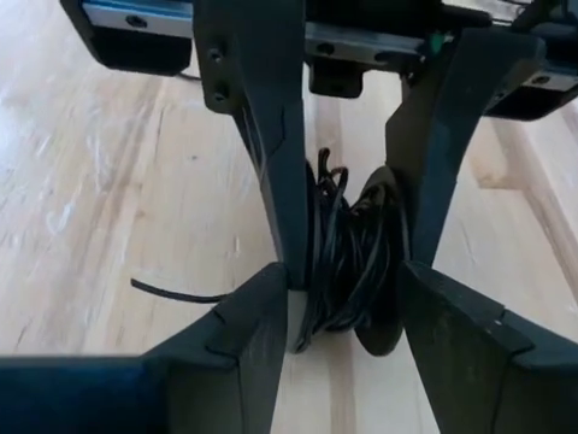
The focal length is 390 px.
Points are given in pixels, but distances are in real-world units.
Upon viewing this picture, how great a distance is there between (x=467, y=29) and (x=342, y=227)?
0.070 metres

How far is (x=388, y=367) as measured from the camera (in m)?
0.154

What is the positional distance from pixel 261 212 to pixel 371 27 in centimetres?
9.9

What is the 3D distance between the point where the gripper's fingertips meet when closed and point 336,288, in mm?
16

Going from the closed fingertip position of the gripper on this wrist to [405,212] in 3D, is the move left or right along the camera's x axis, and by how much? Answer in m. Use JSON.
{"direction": "right", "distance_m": 0.021}

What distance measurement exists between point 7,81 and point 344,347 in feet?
0.790

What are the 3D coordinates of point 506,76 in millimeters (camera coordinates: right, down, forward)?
(69, -45, 119)

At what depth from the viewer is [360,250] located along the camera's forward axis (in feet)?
0.408

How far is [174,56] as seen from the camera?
141 millimetres

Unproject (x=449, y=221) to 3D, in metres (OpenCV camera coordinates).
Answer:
(0.082, 0.002, 0.194)

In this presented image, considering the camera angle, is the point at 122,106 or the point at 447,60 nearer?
the point at 447,60

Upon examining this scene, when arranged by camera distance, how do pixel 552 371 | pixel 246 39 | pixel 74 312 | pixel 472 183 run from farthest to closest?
pixel 472 183, pixel 74 312, pixel 246 39, pixel 552 371

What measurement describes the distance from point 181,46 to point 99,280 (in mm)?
102

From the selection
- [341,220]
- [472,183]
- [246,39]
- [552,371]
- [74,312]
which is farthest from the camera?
[472,183]

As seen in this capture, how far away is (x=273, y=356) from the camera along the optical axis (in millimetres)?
90

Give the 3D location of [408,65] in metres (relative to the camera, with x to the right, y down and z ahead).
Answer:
(0.041, -0.052, 0.132)

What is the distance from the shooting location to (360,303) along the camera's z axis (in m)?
0.122

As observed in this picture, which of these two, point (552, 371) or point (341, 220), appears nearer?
point (552, 371)

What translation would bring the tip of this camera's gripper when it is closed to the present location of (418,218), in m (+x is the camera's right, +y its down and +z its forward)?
(0.024, -0.017, 0.009)

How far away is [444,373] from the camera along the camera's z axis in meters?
0.080

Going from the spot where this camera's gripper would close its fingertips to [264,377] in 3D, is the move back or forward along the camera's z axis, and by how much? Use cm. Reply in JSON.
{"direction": "back", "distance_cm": 2.8}

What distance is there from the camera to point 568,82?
0.129 metres

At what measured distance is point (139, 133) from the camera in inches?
8.51

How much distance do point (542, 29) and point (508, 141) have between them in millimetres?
121

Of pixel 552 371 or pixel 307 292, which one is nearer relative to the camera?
pixel 552 371

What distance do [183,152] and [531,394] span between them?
19.1cm

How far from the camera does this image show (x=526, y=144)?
22.6 cm
